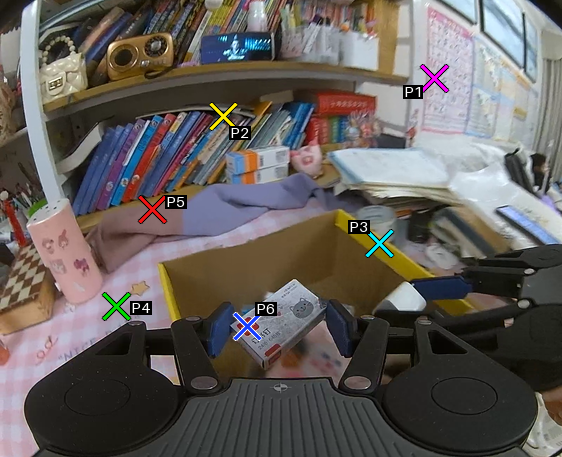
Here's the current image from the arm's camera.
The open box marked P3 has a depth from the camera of 291 millimeters.
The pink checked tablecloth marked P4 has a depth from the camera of 350 millimeters.
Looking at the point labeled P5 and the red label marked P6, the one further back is the point labeled P5.
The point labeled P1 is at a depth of 957 millimeters.
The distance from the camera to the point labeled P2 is 548 millimeters.
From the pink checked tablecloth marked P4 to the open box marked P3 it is 396 millimeters.
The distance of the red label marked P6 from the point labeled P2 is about 544 millimeters.
